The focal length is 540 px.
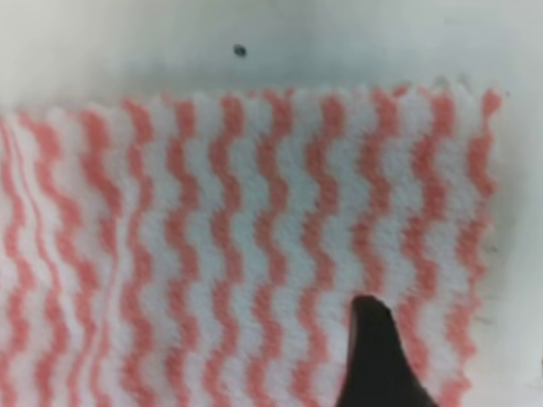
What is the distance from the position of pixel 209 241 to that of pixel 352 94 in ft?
0.172

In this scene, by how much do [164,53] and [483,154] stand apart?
8.6cm

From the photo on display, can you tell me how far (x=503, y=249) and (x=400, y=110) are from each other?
42 millimetres

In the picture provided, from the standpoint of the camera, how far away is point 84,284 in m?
0.154

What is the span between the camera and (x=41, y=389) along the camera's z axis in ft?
0.527

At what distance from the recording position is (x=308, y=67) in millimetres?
141

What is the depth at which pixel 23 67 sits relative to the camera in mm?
160

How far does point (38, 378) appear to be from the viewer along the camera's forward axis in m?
0.160

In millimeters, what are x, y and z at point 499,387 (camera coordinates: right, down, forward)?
(58, 47, 140)

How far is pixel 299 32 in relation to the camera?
14.0cm

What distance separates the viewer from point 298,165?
0.447 feet

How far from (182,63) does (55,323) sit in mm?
83

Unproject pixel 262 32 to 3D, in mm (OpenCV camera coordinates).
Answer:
(-2, -44, 142)

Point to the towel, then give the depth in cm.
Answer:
(226, 254), 14.4 cm

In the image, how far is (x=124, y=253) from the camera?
15.0 centimetres
